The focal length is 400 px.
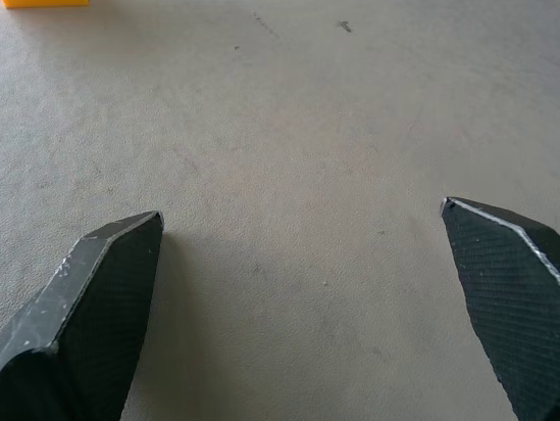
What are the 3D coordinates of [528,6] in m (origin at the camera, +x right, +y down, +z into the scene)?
(0.138, -0.114, 0.223)

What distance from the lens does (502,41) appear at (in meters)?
0.19

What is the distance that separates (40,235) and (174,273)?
0.04 m

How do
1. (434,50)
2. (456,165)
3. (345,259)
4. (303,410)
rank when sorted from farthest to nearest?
(434,50) → (456,165) → (345,259) → (303,410)

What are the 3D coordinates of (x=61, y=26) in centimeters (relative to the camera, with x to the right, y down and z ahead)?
(-8.2, -6.9, 14.5)

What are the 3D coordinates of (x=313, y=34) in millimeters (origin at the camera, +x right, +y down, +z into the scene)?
(14, -75, 169)

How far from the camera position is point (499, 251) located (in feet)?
0.26

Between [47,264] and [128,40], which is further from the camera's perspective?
[128,40]

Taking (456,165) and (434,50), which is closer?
(456,165)

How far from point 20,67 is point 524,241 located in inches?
5.98

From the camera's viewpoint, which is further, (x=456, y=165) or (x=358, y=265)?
(x=456, y=165)

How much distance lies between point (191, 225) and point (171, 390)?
4.1 centimetres

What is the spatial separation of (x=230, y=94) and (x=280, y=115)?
19 mm

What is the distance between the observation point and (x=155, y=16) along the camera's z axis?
6.19 inches

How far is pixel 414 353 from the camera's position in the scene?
0.10m

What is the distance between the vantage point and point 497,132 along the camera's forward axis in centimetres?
15.1

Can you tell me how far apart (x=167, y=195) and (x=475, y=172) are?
0.327 ft

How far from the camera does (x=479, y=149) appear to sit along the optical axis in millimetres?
143

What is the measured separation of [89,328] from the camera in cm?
6.3

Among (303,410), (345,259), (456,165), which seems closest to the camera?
(303,410)

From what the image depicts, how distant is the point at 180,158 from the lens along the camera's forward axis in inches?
4.66

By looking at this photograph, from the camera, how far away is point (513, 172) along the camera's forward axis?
0.14 m

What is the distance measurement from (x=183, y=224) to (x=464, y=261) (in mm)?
69
